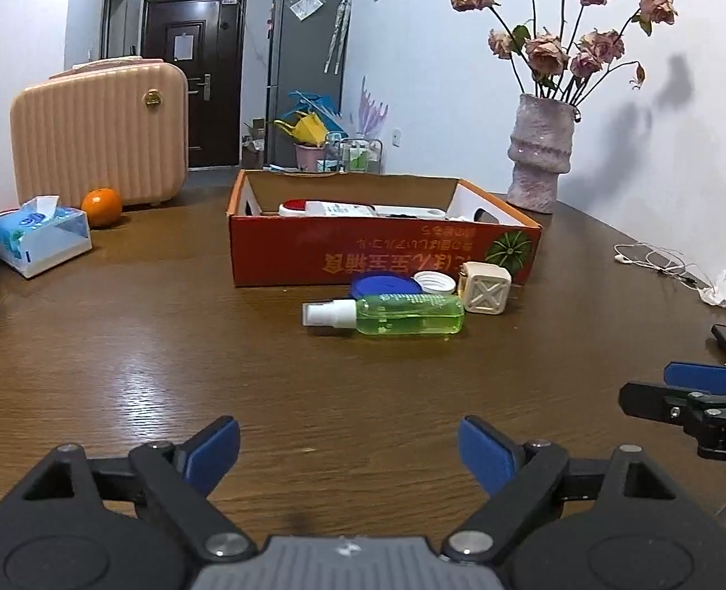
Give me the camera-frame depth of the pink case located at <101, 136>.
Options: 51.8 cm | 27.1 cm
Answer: 51.8 cm
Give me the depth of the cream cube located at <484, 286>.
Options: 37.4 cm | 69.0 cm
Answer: 37.4 cm
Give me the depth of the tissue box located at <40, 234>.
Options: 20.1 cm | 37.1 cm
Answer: 37.1 cm
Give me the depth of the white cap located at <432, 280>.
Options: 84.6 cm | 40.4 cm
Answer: 40.4 cm
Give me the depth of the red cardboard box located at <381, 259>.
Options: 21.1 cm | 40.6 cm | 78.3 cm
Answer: 40.6 cm
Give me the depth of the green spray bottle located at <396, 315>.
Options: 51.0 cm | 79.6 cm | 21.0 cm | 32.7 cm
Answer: 32.7 cm
